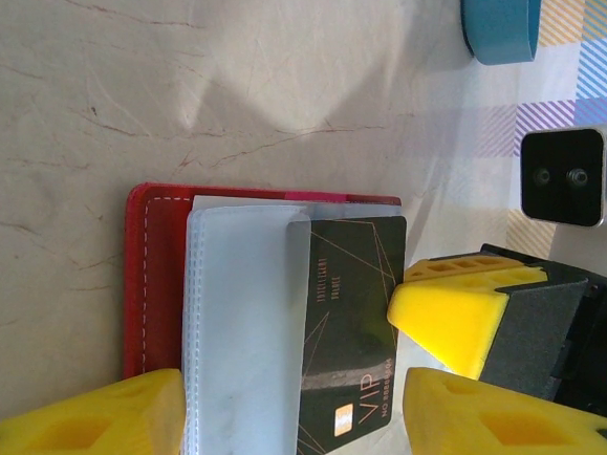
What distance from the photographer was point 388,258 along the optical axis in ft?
0.51

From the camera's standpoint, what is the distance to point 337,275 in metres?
0.14

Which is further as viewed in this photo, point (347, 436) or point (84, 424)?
point (347, 436)

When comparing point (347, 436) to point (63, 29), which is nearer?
point (63, 29)

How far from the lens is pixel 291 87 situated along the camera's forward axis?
136 millimetres

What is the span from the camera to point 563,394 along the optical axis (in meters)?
0.17

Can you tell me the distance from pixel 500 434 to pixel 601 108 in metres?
0.75

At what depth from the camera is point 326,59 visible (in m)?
0.15

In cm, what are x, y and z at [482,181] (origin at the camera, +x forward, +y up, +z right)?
(44.2, 4.8, 19.0)

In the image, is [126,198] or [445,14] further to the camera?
[445,14]

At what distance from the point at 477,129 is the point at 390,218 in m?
0.30

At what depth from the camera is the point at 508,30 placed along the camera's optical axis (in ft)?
0.99

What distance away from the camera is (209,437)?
96 mm

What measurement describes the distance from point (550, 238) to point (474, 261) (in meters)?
0.60

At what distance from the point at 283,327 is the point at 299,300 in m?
0.01

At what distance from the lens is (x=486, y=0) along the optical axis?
0.970 feet

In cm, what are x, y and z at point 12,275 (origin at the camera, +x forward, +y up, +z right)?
(7.0, -0.8, -5.1)

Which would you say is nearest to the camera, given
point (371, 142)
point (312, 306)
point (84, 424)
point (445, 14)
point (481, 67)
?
point (84, 424)

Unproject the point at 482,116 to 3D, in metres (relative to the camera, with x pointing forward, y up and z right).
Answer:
(0.415, 0.110, 0.178)

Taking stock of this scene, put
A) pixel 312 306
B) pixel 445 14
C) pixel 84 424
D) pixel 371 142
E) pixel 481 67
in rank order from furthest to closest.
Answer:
pixel 481 67, pixel 445 14, pixel 371 142, pixel 312 306, pixel 84 424

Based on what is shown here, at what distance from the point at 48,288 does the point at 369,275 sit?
102mm

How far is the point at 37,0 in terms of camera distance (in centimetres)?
7.0

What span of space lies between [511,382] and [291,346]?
0.09 m
